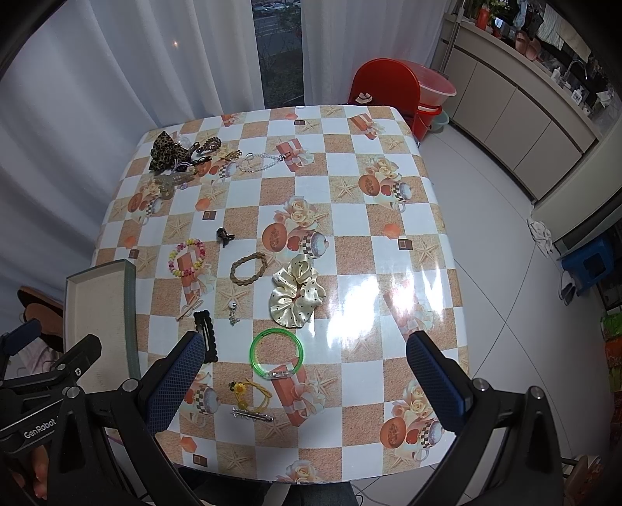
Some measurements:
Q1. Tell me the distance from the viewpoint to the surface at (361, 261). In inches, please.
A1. 14.7 in

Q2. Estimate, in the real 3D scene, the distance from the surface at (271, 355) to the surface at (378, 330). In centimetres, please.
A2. 16.1 cm

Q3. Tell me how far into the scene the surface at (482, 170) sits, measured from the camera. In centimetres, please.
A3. 117.9 cm

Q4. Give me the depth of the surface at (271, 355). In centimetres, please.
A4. 32.6 cm

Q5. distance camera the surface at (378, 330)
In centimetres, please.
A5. 33.4 cm

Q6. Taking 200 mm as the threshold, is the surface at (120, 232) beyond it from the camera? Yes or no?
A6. yes

